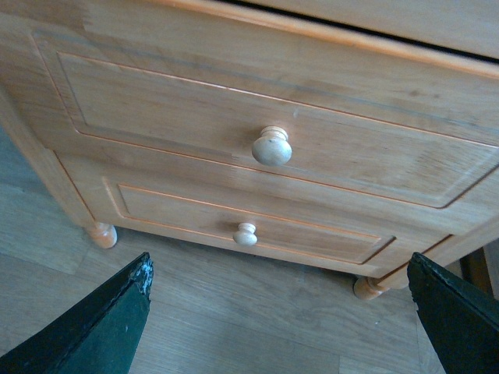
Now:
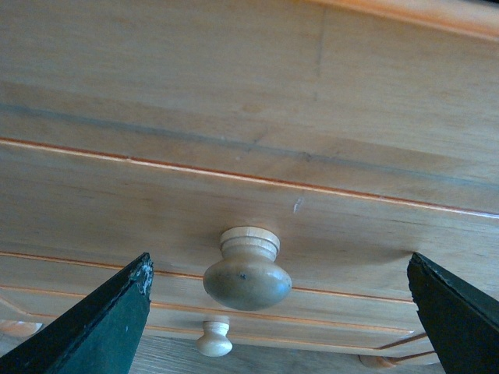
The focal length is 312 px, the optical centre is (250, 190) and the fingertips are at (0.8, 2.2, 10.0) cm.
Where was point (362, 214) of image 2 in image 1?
[324, 119]
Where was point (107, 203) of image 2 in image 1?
[213, 109]
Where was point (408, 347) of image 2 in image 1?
[381, 260]
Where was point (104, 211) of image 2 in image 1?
[210, 114]
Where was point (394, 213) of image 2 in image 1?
[337, 119]
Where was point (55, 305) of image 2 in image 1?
[145, 204]
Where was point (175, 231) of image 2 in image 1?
[238, 129]
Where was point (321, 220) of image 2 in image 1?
[306, 123]
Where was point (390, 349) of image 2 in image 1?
[369, 263]
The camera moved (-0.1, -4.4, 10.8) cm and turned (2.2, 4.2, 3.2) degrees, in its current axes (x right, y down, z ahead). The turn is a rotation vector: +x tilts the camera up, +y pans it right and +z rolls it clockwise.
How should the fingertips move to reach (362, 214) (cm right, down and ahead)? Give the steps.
Match in image 1: (324, 119)
Lens distortion: small
Without the rotation = (324, 119) rotated by (-2.2, -4.2, -3.2) degrees = (296, 129)
Disparity in y = 129 - 214 = -85 px
Pixels from centre = 129 - 190 = -61 px
Depth = (focal length * move down - pixels from centre * move ahead) / disparity = (312 * (-4.4) - (-61) * 10.8) / (-85) = (-1372.8 - (-658.8)) / (-85) = -714 / (-85) = 8.4 cm
Right of the camera = (x - centre x) * depth / focal length = (362 - 250) * 8.4 / 312 = 3.0 cm
Down from the camera = (y - centre y) * depth / focal length = (214 - 190) * 8.4 / 312 = 0.6 cm
Offset = (right, down, depth) - fingertips = (3.0, 0.6, 8.4) - (0.8, 2.2, 10.0) = (2.2, -1.6, -1.6) cm
Would the fingertips close on that exact spot? no
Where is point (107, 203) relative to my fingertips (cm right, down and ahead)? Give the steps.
Match in image 1: (213, 109)
Lens distortion: small
Without the rotation = (213, 109) rotated by (-2.2, -4.2, -3.2) degrees = (186, 124)
Disparity in x = 186 - 107 = 79 px
Pixels from centre = 186 - 250 = -64 px
Depth = (focal length * move right - pixels from centre * move ahead) / disparity = (312 * (-0.1) - (-64) * 10.8) / 79 = (-31.2 - (-691.2)) / 79 = 660 / 79 = 8.4 cm
Right of the camera = (x - centre x) * depth / focal length = (107 - 250) * 8.4 / 312 = -3.9 cm
Down from the camera = (y - centre y) * depth / focal length = (203 - 190) * 8.4 / 312 = 0.4 cm
Offset = (right, down, depth) - fingertips = (-3.9, 0.4, 8.4) - (0.8, 2.2, 10.0) = (-4.7, -1.8, -1.6) cm
Would the fingertips close on that exact spot? no
